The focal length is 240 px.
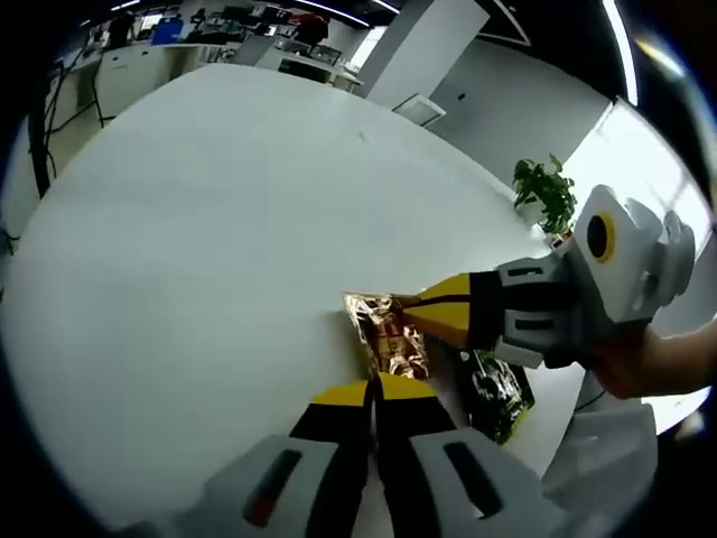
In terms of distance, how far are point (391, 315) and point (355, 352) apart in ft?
0.111

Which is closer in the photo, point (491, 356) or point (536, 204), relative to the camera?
point (491, 356)

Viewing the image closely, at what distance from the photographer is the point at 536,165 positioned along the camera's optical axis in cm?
76.5

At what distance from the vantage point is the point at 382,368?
0.130 meters

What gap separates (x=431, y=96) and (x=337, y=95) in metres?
3.276

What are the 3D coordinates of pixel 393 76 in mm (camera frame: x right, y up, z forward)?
(347, 2164, 2016)

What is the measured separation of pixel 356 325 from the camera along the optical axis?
137mm

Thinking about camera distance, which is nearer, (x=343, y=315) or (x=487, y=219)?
(x=343, y=315)

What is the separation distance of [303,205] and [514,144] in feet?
9.528

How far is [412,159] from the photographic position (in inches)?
17.96

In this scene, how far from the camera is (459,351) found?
172mm

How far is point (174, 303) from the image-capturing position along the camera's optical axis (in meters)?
0.098

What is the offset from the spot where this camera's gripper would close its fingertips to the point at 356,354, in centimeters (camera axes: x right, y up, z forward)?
(-0.1, -0.2, 1.2)

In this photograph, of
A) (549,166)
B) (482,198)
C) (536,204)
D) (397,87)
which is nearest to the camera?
(482,198)

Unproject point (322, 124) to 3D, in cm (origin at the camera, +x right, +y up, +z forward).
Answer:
(-7.2, 25.1, 35.7)

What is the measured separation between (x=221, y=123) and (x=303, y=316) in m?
0.277

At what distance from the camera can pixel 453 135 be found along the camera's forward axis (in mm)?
2686

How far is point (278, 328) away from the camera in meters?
0.123

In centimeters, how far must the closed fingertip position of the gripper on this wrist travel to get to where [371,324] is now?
2.5

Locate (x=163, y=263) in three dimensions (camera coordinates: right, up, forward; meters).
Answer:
(-0.121, 0.002, 0.105)

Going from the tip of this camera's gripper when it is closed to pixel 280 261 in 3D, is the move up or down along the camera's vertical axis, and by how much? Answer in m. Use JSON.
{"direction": "up", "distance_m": 0.054}

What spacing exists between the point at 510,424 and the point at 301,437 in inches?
7.64

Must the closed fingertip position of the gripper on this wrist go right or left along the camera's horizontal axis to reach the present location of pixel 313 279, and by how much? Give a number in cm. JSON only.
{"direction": "left", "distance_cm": 3.1}

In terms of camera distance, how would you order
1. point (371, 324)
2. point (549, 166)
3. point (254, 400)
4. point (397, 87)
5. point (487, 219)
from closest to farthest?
1. point (254, 400)
2. point (371, 324)
3. point (487, 219)
4. point (549, 166)
5. point (397, 87)

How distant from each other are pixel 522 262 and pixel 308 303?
152 mm

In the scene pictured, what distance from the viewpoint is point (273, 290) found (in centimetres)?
13.6
